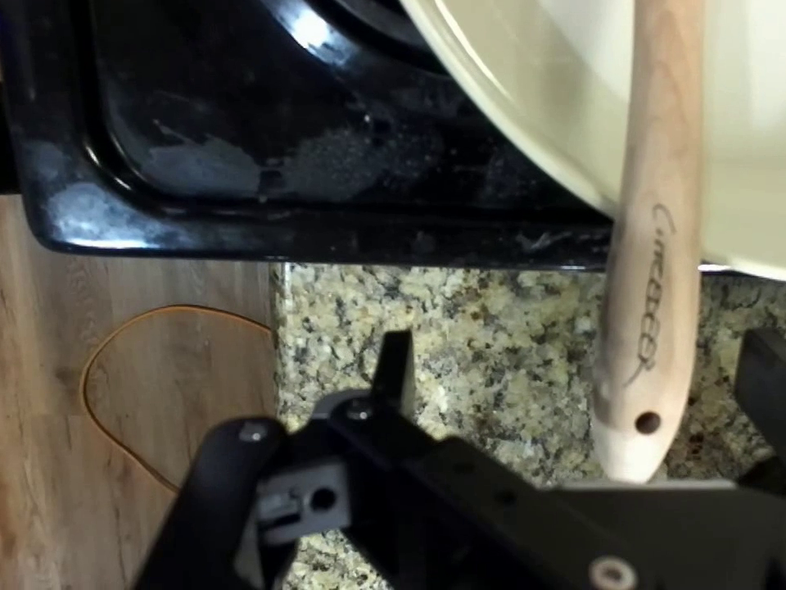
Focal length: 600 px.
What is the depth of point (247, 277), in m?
1.177
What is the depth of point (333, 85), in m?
0.201
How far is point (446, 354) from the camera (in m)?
0.292
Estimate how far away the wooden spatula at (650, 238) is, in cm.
13.3
